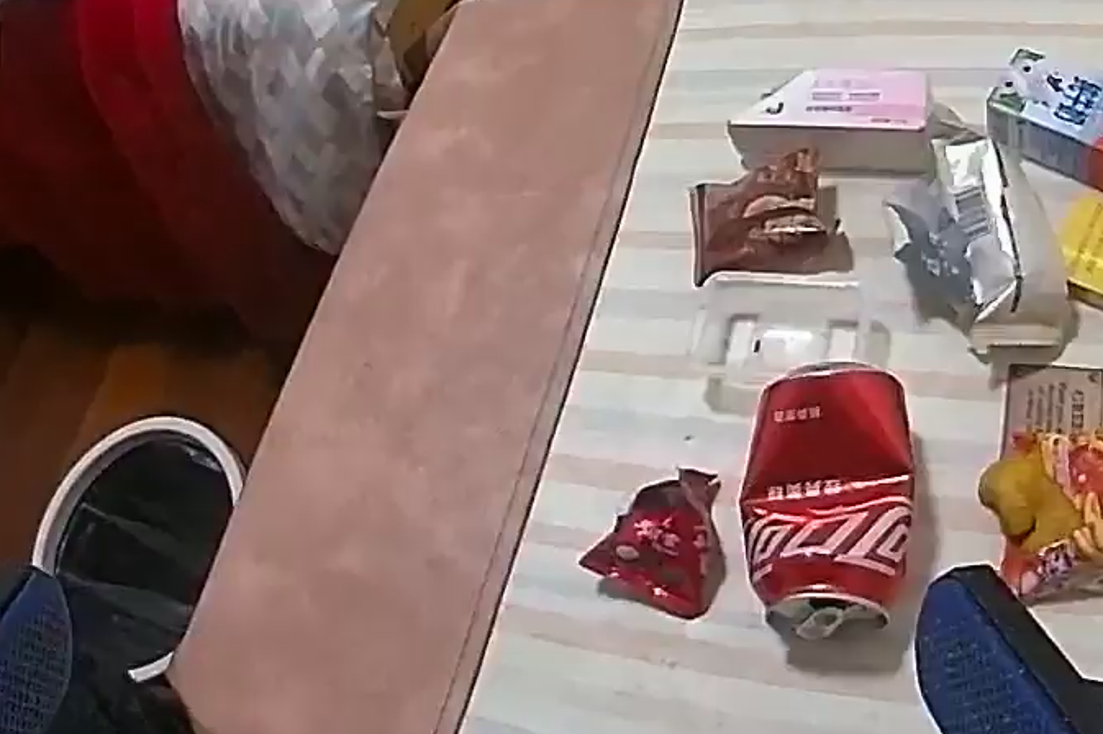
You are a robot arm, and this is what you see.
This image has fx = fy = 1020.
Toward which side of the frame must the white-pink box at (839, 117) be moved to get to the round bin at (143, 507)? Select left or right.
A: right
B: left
B
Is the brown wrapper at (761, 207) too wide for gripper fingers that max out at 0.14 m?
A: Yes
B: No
B
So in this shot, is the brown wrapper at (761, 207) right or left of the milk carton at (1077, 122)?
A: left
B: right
A
